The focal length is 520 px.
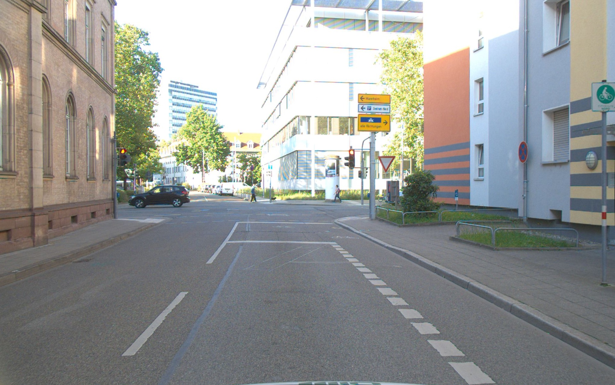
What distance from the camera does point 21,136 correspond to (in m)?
12.8

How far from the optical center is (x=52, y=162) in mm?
15730

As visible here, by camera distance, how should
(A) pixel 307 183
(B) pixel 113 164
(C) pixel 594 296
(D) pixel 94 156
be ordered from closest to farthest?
(C) pixel 594 296
(D) pixel 94 156
(B) pixel 113 164
(A) pixel 307 183

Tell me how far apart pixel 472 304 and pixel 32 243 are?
11.0m

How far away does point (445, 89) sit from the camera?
87.2 feet

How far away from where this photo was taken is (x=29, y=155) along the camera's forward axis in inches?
518

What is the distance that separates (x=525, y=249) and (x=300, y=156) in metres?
47.9

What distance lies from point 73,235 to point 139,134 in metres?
32.8

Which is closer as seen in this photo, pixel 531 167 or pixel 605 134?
pixel 605 134

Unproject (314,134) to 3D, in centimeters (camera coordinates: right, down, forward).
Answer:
(23, -557, 5497)

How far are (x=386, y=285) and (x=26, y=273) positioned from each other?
22.8ft

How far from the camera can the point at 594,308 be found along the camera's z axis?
21.0 ft

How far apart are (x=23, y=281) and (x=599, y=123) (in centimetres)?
1227

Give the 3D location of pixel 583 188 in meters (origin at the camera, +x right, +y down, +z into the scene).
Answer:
(6.38, -0.03, 12.18)

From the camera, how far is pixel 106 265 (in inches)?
441

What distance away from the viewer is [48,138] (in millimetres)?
15511

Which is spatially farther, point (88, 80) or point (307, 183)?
point (307, 183)

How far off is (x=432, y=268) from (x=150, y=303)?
563cm

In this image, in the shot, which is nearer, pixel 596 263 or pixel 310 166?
pixel 596 263

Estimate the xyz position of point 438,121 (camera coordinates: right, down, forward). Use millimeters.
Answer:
(6692, -3435, 27492)

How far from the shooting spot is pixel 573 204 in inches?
496

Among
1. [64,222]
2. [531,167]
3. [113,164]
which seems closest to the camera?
[531,167]

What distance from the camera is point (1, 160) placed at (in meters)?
12.3
